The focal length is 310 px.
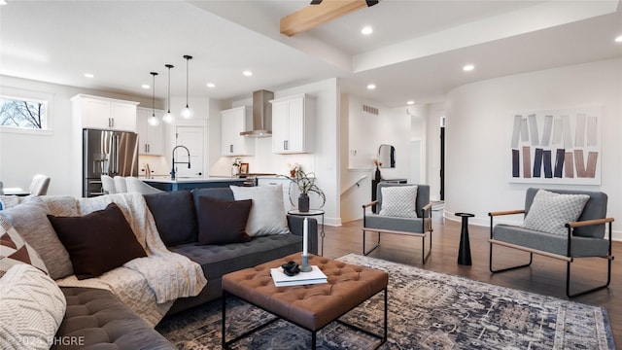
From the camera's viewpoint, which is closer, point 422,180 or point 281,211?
point 281,211

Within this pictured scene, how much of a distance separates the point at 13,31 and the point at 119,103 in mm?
2725

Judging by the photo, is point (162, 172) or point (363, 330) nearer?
point (363, 330)

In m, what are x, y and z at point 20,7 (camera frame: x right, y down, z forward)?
(-3.05, -1.76, 3.28)

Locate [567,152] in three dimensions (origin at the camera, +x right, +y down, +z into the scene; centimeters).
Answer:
(401, -36, 489)

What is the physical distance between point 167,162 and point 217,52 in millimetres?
4064

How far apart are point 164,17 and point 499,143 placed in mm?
5584

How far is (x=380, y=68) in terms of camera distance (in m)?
5.09

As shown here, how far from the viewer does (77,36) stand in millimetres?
3979

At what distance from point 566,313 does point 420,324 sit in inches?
44.4

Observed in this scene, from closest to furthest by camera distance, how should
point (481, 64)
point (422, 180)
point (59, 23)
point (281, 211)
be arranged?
point (281, 211), point (59, 23), point (481, 64), point (422, 180)

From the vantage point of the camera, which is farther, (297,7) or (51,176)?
(51,176)

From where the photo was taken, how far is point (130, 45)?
425 centimetres

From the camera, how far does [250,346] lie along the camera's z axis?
6.08 feet

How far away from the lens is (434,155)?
9.92 m

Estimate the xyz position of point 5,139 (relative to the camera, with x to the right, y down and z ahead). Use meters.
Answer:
(-5.52, -0.64, 5.64)

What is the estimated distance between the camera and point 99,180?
6.15m

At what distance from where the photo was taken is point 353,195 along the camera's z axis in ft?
22.4

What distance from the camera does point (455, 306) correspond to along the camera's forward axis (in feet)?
7.85

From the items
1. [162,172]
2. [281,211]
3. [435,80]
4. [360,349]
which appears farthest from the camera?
[162,172]

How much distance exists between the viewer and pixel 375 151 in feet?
24.9

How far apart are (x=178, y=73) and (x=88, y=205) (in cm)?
401

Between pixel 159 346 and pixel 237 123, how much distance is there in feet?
21.7
